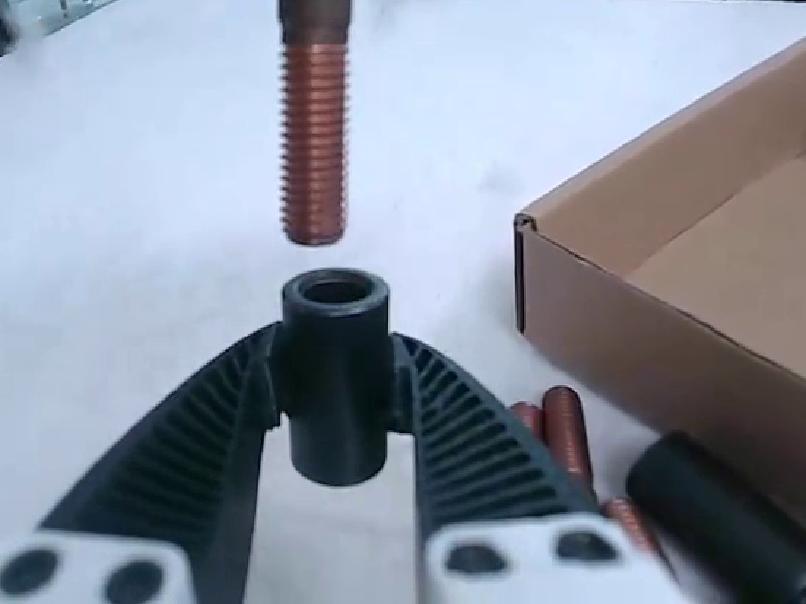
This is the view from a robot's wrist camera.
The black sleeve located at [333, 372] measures 2 centimeters across.
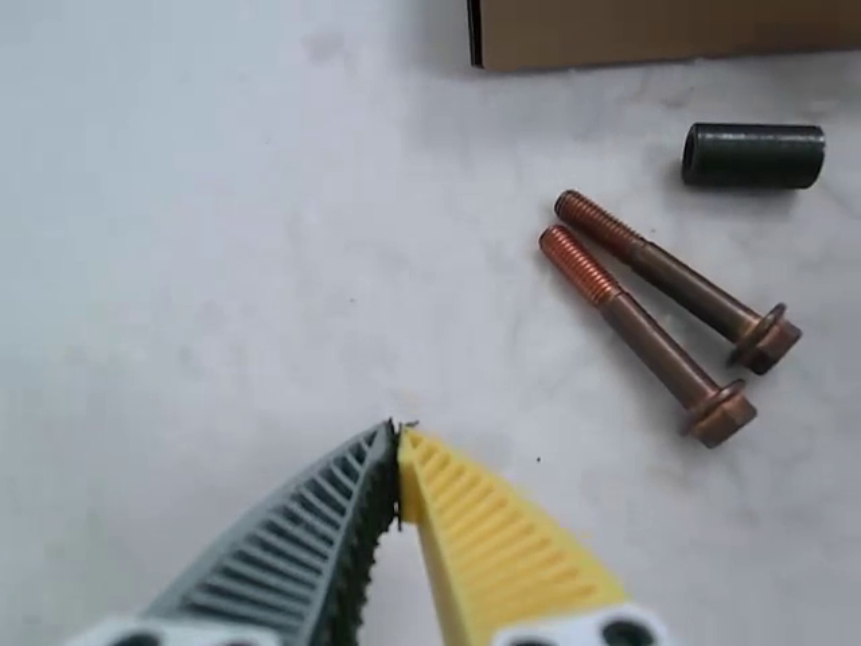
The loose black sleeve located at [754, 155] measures 2 centimeters across.
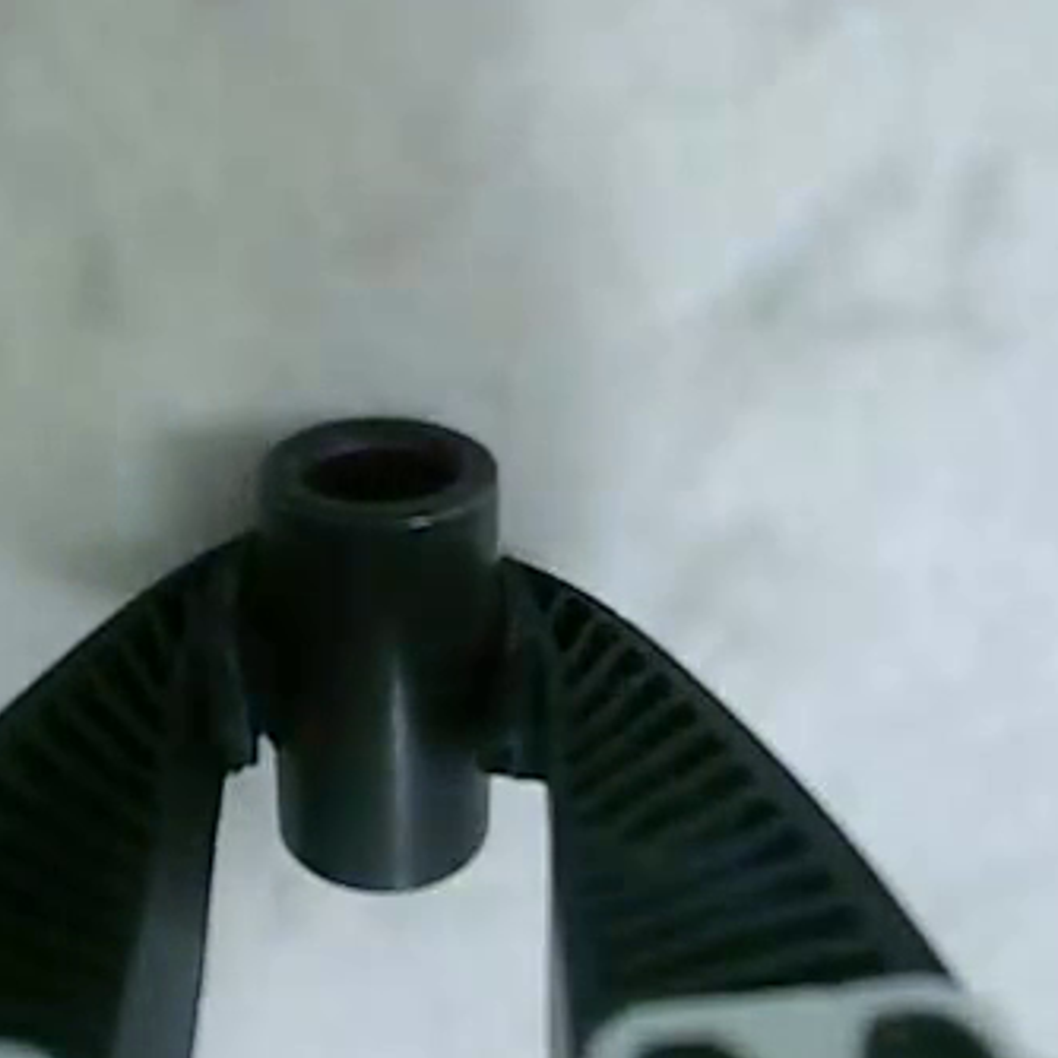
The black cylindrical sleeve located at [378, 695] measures 2 centimeters across.
